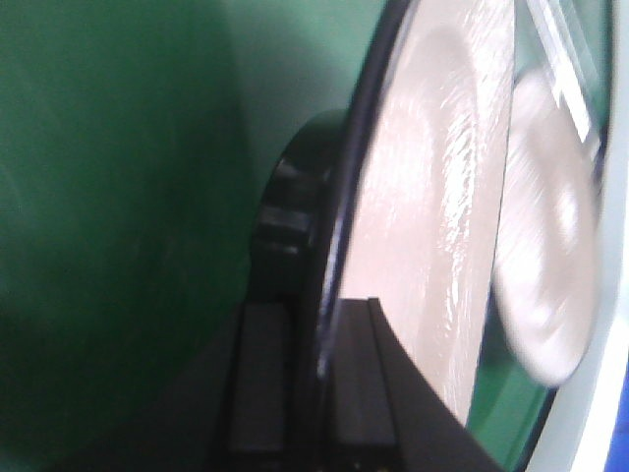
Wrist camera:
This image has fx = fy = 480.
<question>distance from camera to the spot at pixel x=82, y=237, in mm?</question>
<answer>~159 mm.</answer>
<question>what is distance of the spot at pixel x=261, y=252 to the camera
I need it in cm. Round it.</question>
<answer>~10 cm.</answer>
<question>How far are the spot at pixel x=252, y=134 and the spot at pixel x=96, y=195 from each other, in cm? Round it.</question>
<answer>~7 cm.</answer>
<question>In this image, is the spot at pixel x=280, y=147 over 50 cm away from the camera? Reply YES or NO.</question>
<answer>NO.</answer>
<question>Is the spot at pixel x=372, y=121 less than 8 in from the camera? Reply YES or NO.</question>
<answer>YES.</answer>
